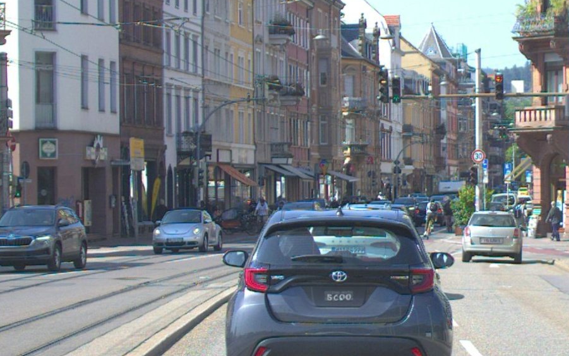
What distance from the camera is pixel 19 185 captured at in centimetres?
7828

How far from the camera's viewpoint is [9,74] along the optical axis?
68.9m

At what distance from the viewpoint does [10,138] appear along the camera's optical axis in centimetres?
7474

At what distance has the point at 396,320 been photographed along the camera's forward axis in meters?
16.0

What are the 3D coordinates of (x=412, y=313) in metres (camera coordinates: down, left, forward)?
(1.00, -0.95, 16.05)

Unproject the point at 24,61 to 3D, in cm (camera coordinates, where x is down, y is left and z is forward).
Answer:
(-414, 935, 7829)

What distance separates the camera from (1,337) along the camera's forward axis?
79.7 feet

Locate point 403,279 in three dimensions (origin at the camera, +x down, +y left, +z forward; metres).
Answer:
(0.75, -0.88, 16.00)

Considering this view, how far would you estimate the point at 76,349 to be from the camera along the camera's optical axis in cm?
2182

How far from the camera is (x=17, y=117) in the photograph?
75.3 m

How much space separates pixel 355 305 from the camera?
636 inches

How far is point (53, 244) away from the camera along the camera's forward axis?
5119 cm
